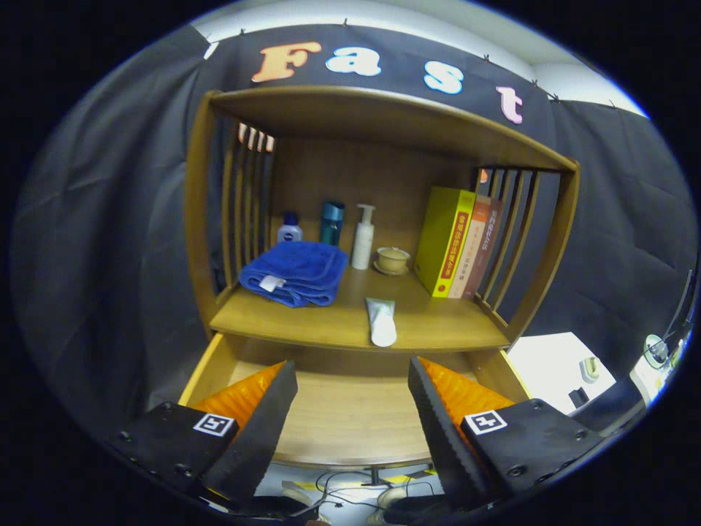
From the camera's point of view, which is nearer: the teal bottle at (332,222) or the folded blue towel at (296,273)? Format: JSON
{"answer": "folded blue towel"}
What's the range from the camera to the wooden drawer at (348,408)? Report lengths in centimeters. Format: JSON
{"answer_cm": 33.9}
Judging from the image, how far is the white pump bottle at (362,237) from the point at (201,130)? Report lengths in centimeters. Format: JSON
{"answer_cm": 47.5}
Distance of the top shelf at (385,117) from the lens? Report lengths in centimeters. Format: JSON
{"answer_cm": 30.5}
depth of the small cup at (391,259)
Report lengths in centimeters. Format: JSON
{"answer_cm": 59.7}
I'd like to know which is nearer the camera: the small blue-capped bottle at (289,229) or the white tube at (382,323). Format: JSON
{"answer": "white tube"}
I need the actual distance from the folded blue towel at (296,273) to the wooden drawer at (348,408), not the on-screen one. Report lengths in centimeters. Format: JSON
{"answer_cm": 29.7}
